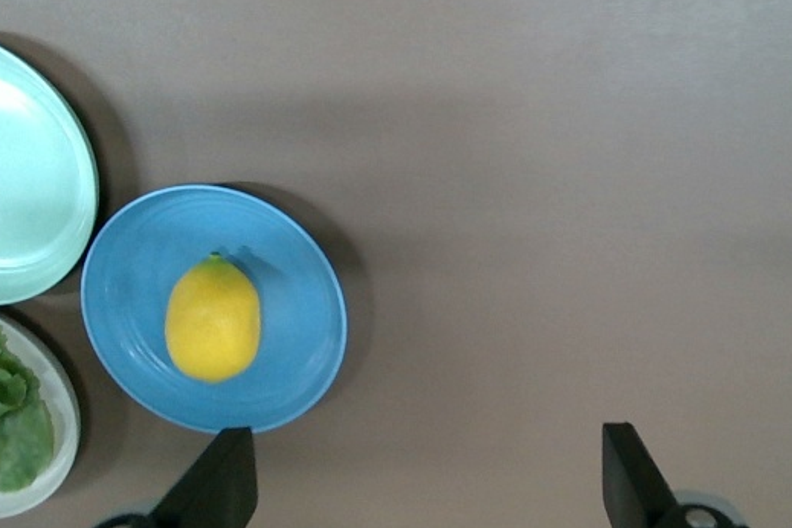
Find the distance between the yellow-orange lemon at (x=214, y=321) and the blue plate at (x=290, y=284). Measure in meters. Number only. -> 0.060
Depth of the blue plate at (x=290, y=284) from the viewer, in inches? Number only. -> 17.0
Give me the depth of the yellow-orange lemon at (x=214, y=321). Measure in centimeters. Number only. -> 39.1
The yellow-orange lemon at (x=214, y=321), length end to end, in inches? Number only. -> 3.5
